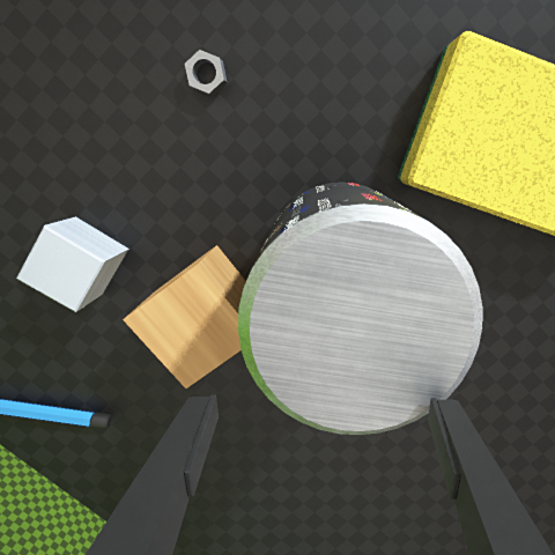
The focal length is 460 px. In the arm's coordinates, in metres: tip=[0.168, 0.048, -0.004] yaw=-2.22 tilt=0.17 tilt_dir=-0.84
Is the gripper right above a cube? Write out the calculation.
Cube: pixel (193, 318)
Where the gripper would land: (323, 405)
Error right in the image ≈ -0.056 m
Error up in the image ≈ 0.003 m
Image right, in the arm's axes = (cos(yaw), sin(yaw)) = (cos(-2.22), sin(-2.22)) = (-0.605, -0.797)
Image up, in the arm's axes = (-sin(yaw), cos(yaw)) = (0.797, -0.605)
Move = error right * image right + error up * image up = -0.056 * (-0.605, -0.797) + 0.003 * (0.797, -0.605) = (0.036, 0.043) m
Goal = tip + move = (0.168, 0.048) + (0.036, 0.043) = (0.204, 0.091) m
Distance to move = sqrt(0.036^2 + 0.043^2) = 0.056 m
Lined up (within 0.02 m)? 0.056 >= 0.02, so no
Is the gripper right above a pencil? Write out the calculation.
Pencil: pixel (34, 411)
Where the gripper would land: (323, 405)
Error right in the image ≈ -0.156 m
Error up in the image ≈ -0.064 m
Image right, in the arm's axes = (cos(yaw), sin(yaw)) = (cos(-2.22), sin(-2.22)) = (-0.605, -0.797)
Image up, in the arm's axes = (-sin(yaw), cos(yaw)) = (0.797, -0.605)
Move = error right * image right + error up * image up = -0.156 * (-0.605, -0.797) + (-0.064) * (0.797, -0.605) = (0.043, 0.163) m
Goal = tip + move = (0.168, 0.048) + (0.043, 0.163) = (0.211, 0.211) m
Distance to move = sqrt(0.043^2 + 0.163^2) = 0.169 m
Lined up (within 0.02 m)? 0.169 >= 0.02, so no
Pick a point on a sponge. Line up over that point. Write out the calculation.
Sponge: pixel (532, 141)
Where the gripper would land: (323, 405)
Error right in the image ≈ 0.093 m
Error up in the image ≈ 0.081 m
Image right, in the arm's axes = (cos(yaw), sin(yaw)) = (cos(-2.22), sin(-2.22)) = (-0.605, -0.797)
Image up, in the arm's axes = (-sin(yaw), cos(yaw)) = (0.797, -0.605)
Move = error right * image right + error up * image up = 0.093 * (-0.605, -0.797) + 0.081 * (0.797, -0.605) = (0.008, -0.123) m
Goal = tip + move = (0.168, 0.048) + (0.008, -0.123) = (0.176, -0.075) m
Distance to move = sqrt(0.008^2 + (-0.123)^2) = 0.123 m
Lined up before moving (within 0.02 m)? 0.123 >= 0.02, so no
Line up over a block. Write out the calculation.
Block: pixel (72, 263)
Where the gripper would land: (323, 405)
Error right in the image ≈ -0.113 m
Error up in the image ≈ 0.025 m
Image right, in the arm's axes = (cos(yaw), sin(yaw)) = (cos(-2.22), sin(-2.22)) = (-0.605, -0.797)
Image up, in the arm's axes = (-sin(yaw), cos(yaw)) = (0.797, -0.605)
Move = error right * image right + error up * image up = -0.113 * (-0.605, -0.797) + 0.025 * (0.797, -0.605) = (0.088, 0.075) m
Goal = tip + move = (0.168, 0.048) + (0.088, 0.075) = (0.256, 0.123) m
Distance to move = sqrt(0.088^2 + 0.075^2) = 0.116 m
Lined up before moving (within 0.02 m)? 0.116 >= 0.02, so no
